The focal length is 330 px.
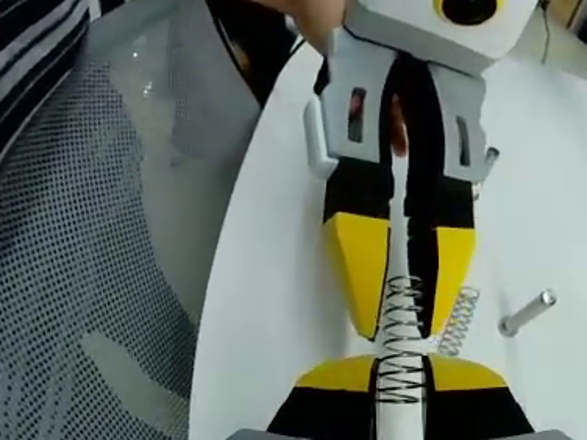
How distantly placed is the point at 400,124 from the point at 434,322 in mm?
110

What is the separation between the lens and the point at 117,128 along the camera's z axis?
21.7 centimetres

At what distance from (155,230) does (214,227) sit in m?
0.060

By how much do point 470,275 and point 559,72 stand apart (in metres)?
0.572

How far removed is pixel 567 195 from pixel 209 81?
15.48 inches

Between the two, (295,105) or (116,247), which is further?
(295,105)

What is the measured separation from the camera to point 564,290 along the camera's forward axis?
0.674 feet

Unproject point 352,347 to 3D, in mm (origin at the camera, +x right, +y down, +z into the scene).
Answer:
(35, 83, 203)

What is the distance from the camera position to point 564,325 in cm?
18.8

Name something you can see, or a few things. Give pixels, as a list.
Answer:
- mesh-backed chair (50, 314)

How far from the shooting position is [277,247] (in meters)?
0.254

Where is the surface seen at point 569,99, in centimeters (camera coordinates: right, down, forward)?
(46.1, -21.9, 39.7)

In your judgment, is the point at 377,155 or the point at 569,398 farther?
the point at 569,398

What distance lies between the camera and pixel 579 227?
0.794ft

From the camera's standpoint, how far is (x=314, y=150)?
128 millimetres

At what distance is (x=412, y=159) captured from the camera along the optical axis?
0.476 ft

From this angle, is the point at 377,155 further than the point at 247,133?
No

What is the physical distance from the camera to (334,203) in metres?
0.122
